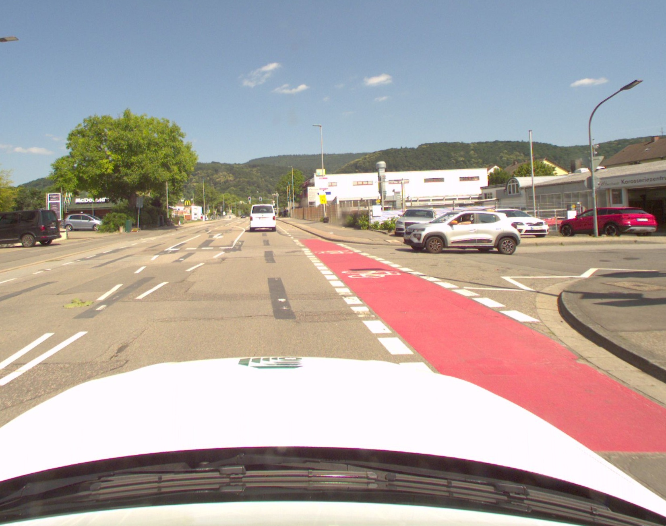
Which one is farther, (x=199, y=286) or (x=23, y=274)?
(x=23, y=274)

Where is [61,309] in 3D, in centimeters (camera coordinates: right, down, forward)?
(-441, 77, 581)

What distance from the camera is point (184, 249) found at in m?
15.8

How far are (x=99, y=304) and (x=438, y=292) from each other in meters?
5.77

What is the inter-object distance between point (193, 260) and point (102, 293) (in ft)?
15.7

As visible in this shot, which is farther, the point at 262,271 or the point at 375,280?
the point at 262,271

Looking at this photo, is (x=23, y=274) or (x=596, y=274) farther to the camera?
(x=23, y=274)

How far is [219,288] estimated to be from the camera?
24.7ft

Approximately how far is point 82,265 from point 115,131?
23267mm

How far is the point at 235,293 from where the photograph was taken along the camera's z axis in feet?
23.2

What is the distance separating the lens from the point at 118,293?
702 cm

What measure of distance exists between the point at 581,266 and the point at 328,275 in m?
5.98

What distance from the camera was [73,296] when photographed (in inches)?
269

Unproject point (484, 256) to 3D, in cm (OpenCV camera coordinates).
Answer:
(439, -26, 1284)

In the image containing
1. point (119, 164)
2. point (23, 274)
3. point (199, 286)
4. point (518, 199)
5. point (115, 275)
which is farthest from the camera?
point (518, 199)

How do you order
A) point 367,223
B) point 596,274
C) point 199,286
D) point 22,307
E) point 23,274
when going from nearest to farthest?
point 22,307 → point 199,286 → point 596,274 → point 23,274 → point 367,223

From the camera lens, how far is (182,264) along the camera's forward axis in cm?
1108

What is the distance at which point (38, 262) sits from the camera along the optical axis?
13.6m

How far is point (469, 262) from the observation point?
11.3 m

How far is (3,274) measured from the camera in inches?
427

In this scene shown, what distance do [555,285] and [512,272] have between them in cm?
149

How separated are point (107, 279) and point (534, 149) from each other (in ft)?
78.5

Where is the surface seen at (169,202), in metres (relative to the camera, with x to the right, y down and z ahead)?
(-23.69, -8.42, 52.45)
